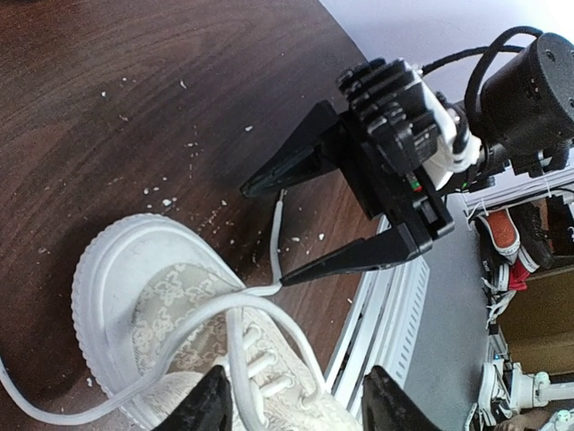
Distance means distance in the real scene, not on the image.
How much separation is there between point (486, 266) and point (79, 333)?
0.782 m

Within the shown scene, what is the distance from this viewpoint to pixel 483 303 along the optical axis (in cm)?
61.0

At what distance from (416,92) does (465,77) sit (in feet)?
1.820

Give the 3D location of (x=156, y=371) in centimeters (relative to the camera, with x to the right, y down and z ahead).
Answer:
(-5.5, 5.9, 10.3)

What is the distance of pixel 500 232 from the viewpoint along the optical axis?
60.0cm

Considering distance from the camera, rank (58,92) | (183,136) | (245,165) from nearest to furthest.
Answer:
(58,92)
(183,136)
(245,165)

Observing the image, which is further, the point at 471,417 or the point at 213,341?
the point at 471,417

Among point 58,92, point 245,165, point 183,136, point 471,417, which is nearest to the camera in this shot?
point 58,92

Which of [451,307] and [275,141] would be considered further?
[451,307]

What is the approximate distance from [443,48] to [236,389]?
0.620 metres

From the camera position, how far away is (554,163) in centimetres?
17.7

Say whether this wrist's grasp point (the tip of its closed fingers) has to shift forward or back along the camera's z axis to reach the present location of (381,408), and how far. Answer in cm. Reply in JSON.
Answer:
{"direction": "back", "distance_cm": 2.6}

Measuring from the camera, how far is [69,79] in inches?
5.89

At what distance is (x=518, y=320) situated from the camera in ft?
6.646

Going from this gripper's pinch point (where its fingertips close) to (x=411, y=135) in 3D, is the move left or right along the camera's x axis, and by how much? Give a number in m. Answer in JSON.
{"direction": "right", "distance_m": 0.037}

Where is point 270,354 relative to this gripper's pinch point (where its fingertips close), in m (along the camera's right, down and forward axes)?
(-0.014, 0.014, 0.053)

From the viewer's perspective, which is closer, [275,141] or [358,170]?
[358,170]

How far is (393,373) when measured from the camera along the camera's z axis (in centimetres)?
29.8

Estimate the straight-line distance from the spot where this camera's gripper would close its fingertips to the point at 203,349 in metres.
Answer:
0.052

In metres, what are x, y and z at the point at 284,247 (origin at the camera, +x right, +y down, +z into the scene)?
(-0.008, 0.018, 0.245)

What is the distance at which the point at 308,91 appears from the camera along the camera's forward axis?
33.0cm

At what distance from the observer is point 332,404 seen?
15.1 cm

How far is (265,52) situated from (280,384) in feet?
1.027

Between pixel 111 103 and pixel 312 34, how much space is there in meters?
0.324

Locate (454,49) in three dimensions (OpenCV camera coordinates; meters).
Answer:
(0.304, -0.333, 0.456)

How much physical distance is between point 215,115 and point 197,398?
21.4 centimetres

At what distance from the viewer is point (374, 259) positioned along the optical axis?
0.157m
